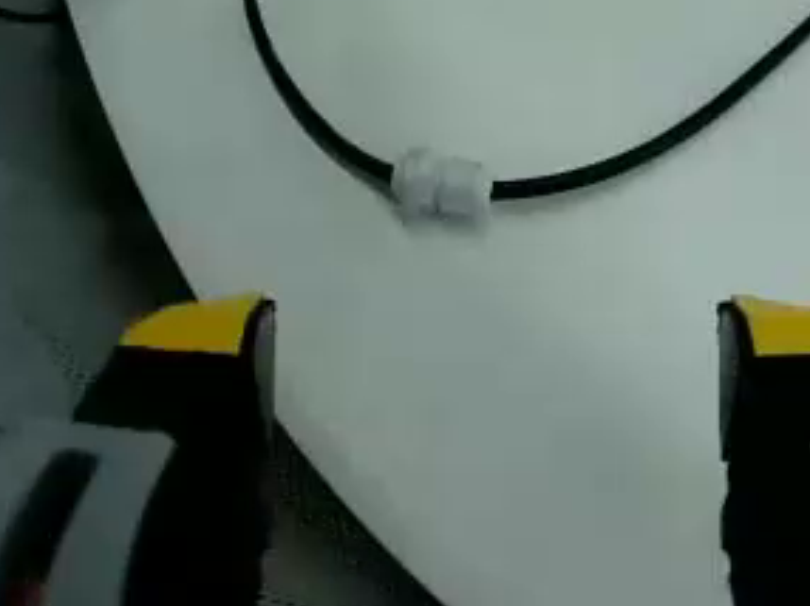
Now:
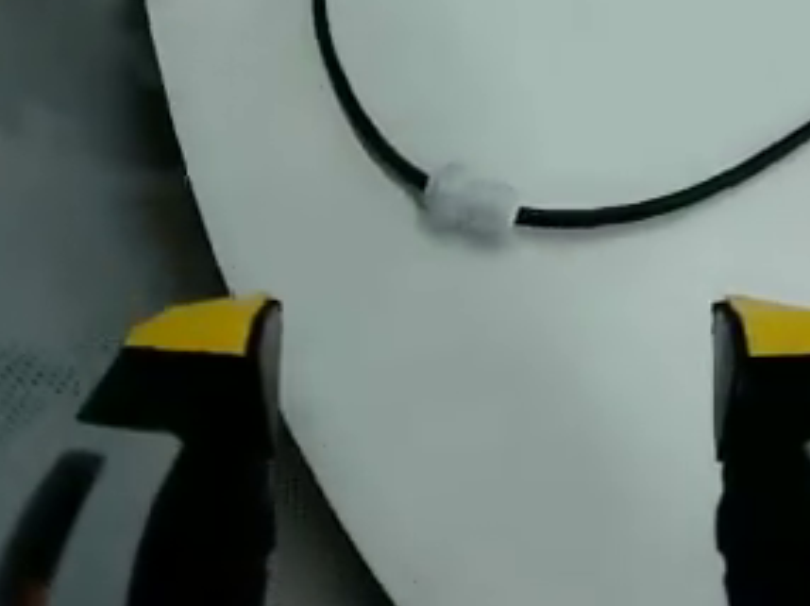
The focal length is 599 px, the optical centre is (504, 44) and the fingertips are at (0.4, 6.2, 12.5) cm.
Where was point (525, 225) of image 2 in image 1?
[501, 199]
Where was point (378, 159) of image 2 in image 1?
[338, 158]
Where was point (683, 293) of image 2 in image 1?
[662, 247]
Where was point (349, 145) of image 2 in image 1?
[307, 148]
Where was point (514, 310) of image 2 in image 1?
[499, 290]
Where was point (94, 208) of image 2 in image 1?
[43, 261]
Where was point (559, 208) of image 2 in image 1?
[530, 176]
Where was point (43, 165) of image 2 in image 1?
out of view
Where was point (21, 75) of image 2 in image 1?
out of view
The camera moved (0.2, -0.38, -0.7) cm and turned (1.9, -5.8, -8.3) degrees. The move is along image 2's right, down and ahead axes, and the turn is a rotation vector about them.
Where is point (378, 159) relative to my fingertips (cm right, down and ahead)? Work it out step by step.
Same point in image 1: (338, 158)
Lens distortion: small
With the camera's turn undone = (338, 158) rotated by (-1.9, 5.8, 8.3) degrees = (385, 155)
Shift in x = 385 - 378 = 7 px, too small to triangulate
Depth ~ 22.8 cm
Right of the camera ~ -5.0 cm
Down from the camera ~ 4.5 cm
Offset = (right, down, depth) - fingertips = (-5.0, 4.5, 22.8) - (0.4, 6.2, 12.5) = (-5.4, -1.7, 10.3) cm
Between the fingers? no
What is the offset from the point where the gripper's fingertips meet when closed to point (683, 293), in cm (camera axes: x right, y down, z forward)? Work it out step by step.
Same point in image 1: (662, 247)
Lens distortion: too large to triangulate
Depth ~ 18.3 cm
Right of the camera ~ 6.0 cm
Down from the camera ~ 8.4 cm
Offset = (right, down, depth) - fingertips = (6.0, 8.4, 18.3) - (0.4, 6.2, 12.5) = (5.6, 2.2, 5.8) cm
Between the fingers? no
